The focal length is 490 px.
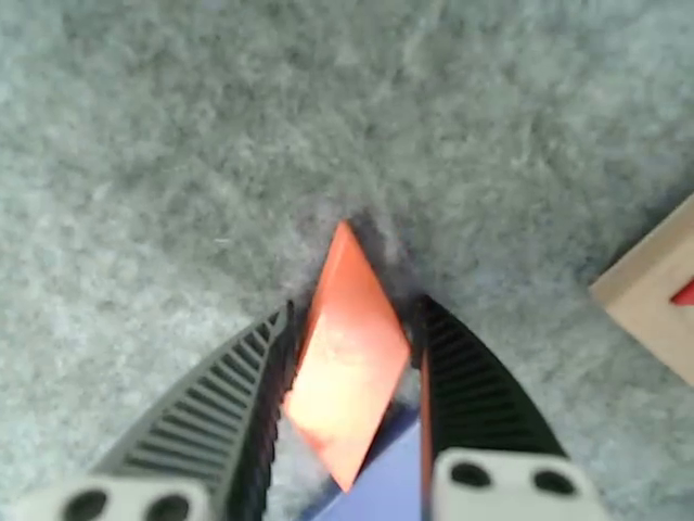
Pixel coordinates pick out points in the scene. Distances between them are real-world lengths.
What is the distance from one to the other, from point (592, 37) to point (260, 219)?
7.5 cm

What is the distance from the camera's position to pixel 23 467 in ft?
0.46

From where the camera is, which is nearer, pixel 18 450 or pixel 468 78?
pixel 468 78

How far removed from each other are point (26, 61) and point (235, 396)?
0.07 m

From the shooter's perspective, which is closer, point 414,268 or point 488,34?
point 488,34

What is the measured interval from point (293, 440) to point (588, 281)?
8.7cm

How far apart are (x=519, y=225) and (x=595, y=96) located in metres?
0.03

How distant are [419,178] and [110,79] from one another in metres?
0.06

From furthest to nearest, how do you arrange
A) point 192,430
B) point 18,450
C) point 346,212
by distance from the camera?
point 18,450, point 346,212, point 192,430

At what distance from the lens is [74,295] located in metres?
0.12

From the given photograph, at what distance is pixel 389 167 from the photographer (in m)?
0.10

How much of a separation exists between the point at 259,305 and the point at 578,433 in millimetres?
98

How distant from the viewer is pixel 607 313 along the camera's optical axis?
0.402 feet

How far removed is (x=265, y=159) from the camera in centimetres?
10.2

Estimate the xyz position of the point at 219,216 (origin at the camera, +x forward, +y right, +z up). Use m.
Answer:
(0.107, -0.027, 0.010)

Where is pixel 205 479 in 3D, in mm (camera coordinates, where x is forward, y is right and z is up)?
(76, -22, -34)

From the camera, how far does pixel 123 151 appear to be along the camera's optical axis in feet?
0.33

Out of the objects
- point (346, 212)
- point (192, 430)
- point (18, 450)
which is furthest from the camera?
point (18, 450)

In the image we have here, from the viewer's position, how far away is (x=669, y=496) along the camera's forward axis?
15.5cm

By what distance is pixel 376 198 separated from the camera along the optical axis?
0.351 feet

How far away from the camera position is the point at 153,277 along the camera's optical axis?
113 mm

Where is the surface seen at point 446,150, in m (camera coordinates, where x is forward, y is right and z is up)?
(0.103, 0.021, 0.023)
